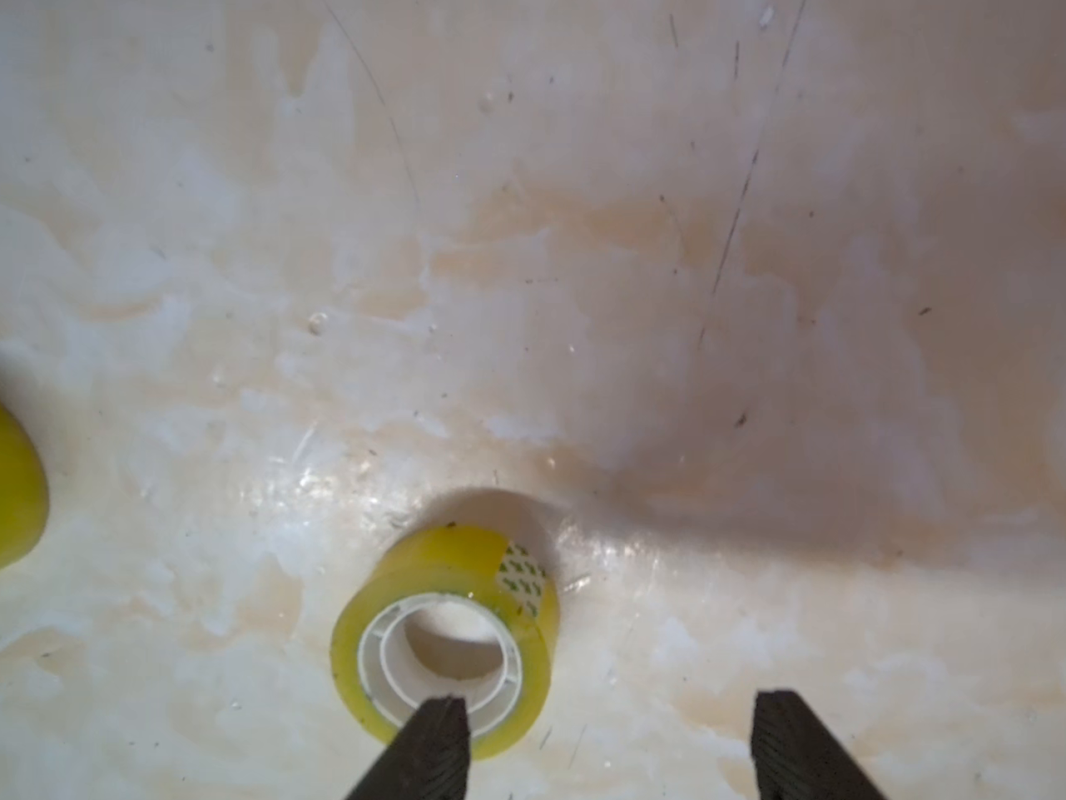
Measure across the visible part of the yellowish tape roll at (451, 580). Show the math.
True span ≈ 4.7 cm
Edges: (339, 619), (552, 655)
Span in the image = √((552 - 339)² + (655 - 619)²) = 216 px
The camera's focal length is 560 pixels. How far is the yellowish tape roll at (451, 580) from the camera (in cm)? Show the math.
Distance = focal length · true span / span in the image = 560 · 4.7 / 216 = 12.2 cm
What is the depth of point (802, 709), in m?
0.088
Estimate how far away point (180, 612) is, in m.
0.141
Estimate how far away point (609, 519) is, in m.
0.133
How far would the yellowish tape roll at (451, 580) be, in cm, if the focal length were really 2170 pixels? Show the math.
Distance = focal length · true span / span in the image = 2170 · 4.7 / 216 = 47.2 cm
